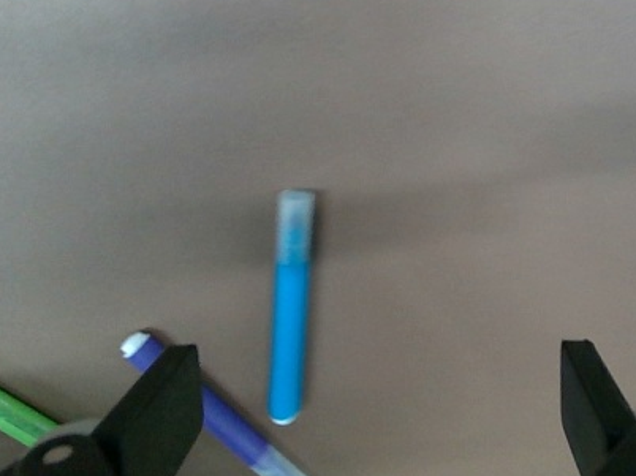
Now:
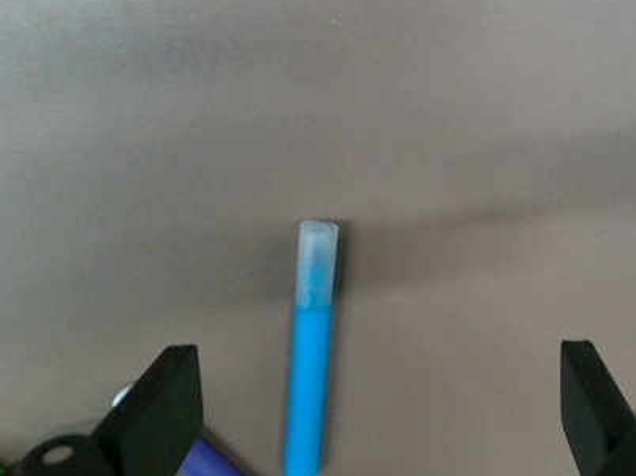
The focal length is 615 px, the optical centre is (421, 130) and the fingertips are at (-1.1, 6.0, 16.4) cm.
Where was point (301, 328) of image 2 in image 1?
[282, 283]
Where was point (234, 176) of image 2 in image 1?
[227, 151]
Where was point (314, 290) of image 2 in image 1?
[293, 250]
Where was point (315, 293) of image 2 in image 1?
[294, 252]
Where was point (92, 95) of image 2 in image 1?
[101, 83]
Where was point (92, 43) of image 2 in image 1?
[102, 38]
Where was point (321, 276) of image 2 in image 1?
[299, 238]
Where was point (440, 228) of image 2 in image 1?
[422, 194]
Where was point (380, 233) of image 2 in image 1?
[363, 199]
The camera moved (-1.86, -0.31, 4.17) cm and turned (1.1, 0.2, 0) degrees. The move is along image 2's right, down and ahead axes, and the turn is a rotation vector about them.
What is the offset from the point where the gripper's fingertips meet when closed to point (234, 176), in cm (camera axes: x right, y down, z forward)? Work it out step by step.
Match in image 1: (227, 151)
Lens distortion: small
Without the rotation = (227, 151) rotated by (-1.1, -0.2, 0) degrees = (224, 163)
Disparity in y = 163 - 176 = -13 px
Pixels from centre = 163 - 130 = 33 px
Depth = (focal length * move down - pixels from centre * move ahead) / disparity = (615 * (-0.31) - 33 * 4.17) / (-13) = (-190.65 - 137.61) / (-13) = -328.26 / (-13) = 25.3 cm
Right of the camera = (x - centre x) * depth / focal length = (234 - 421) * 25.3 / 615 = -7.7 cm
Down from the camera = (y - centre y) * depth / focal length = (176 - 130) * 25.3 / 615 = 1.9 cm
From the fingertips = (right, down, depth) - fingertips = (-7.7, 1.9, 25.3) - (-1.1, 6.0, 16.4) = (-6.6, -4.1, 8.9) cm
Between the fingers? no
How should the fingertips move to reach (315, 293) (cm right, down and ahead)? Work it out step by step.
Match in image 1: (294, 252)
Lens distortion: small
Without the rotation = (294, 252) rotated by (-1.1, -0.2, 0) degrees = (291, 264)
Disparity in y = 264 - 293 = -29 px
Pixels from centre = 264 - 130 = 134 px
Depth = (focal length * move down - pixels from centre * move ahead) / disparity = (615 * (-0.31) - 134 * 4.17) / (-29) = (-190.65 - 558.78) / (-29) = -749.43 / (-29) = 25.8 cm
Right of the camera = (x - centre x) * depth / focal length = (315 - 421) * 25.8 / 615 = -4.4 cm
Down from the camera = (y - centre y) * depth / focal length = (293 - 130) * 25.8 / 615 = 6.8 cm
From the fingertips = (right, down, depth) - fingertips = (-4.4, 6.8, 25.8) - (-1.1, 6.0, 16.4) = (-3.3, 0.8, 9.4) cm
Between the fingers? no
